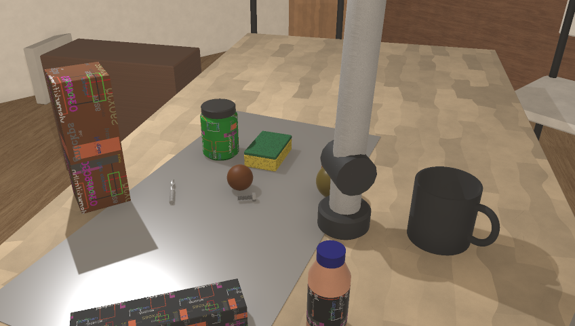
Of point (x=283, y=113) and the mug seen at (x=447, y=216), the more remote from the camera is point (x=283, y=113).
The distance separating the sponge seen at (x=268, y=151) and the bottle seen at (x=328, y=286) is roughly 40 cm.
In this photo, of point (x=378, y=125) and the jar seen at (x=219, y=129), the one closer to the camera is the jar seen at (x=219, y=129).
The camera sees point (x=301, y=90) at a depth of 123 cm.
Weighing the bottle seen at (x=328, y=286) against the sponge seen at (x=268, y=151) for camera distance, the nearer is the bottle.
Straight-line distance, point (x=372, y=28) to point (x=445, y=225): 27 cm.
Measured in 3D, the distance from the jar seen at (x=219, y=129) to the mug seen at (x=447, y=216) is 42 cm.
